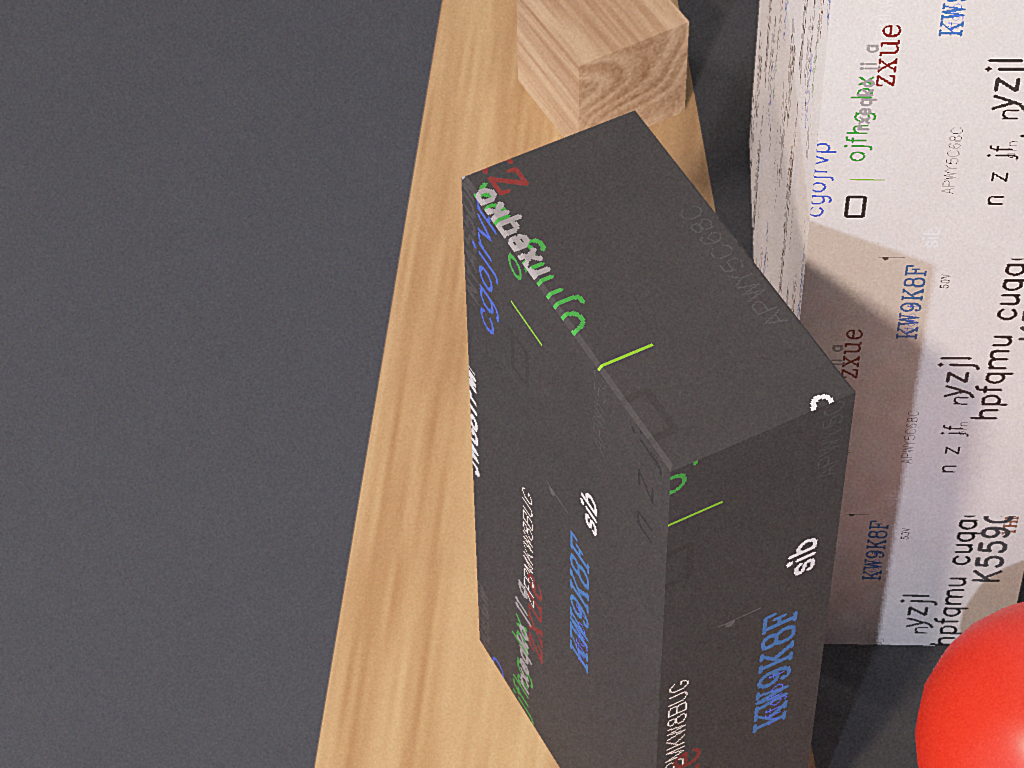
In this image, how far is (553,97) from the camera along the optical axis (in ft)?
2.492

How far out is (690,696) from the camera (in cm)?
55.4

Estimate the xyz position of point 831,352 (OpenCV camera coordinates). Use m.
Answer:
(0.065, -0.006, 0.576)

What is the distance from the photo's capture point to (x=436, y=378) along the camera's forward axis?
2.333ft

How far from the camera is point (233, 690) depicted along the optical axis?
5.633 feet

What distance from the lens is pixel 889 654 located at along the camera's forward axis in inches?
25.83

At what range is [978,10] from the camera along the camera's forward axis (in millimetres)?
502

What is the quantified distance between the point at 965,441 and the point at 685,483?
119 mm

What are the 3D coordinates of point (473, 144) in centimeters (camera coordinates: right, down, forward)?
(-1.0, -6.5, 76.3)

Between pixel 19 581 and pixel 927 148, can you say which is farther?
pixel 19 581

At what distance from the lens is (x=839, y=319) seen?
0.568 meters

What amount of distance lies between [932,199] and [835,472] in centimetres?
5.9

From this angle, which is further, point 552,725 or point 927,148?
point 552,725

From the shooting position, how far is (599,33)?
742mm

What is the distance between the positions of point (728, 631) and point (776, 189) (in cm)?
13.9

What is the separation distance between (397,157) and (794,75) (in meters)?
1.419

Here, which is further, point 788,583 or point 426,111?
point 426,111

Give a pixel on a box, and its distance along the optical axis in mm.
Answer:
(645,463), 504 mm
